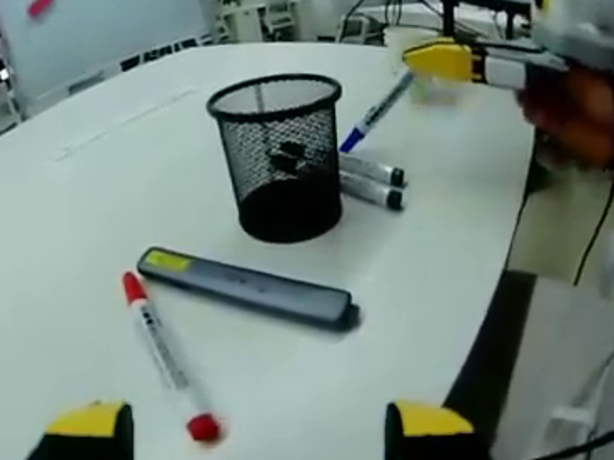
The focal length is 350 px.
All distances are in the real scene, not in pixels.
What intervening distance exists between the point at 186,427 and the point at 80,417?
0.08 meters

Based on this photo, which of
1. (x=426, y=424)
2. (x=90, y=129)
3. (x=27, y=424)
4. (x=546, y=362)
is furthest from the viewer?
(x=90, y=129)

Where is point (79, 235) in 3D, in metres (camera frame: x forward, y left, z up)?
(0.282, 0.214, -0.005)

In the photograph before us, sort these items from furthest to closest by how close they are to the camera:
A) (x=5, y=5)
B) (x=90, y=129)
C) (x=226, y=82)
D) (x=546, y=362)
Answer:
(x=5, y=5)
(x=226, y=82)
(x=90, y=129)
(x=546, y=362)

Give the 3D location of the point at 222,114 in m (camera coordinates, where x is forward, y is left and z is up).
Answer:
(0.193, 0.048, 0.068)

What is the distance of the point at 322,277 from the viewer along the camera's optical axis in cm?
22.2

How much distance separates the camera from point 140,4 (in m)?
1.10

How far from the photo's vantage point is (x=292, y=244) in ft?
0.82

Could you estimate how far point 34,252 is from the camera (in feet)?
0.88

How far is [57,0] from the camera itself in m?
0.84

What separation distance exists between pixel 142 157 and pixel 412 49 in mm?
334

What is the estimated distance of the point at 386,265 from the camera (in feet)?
0.74

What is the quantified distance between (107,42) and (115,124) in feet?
2.93

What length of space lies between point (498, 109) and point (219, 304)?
45.4cm

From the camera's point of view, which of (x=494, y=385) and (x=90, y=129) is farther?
(x=90, y=129)

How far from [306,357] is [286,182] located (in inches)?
4.17

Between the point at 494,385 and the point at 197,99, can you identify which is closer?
the point at 494,385

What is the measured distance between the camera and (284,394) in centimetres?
16.2

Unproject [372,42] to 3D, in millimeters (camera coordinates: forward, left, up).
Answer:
(2131, -486, 1269)

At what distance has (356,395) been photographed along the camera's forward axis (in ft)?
0.52

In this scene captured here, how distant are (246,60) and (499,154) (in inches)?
26.37

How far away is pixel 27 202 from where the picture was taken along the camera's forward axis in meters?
0.36
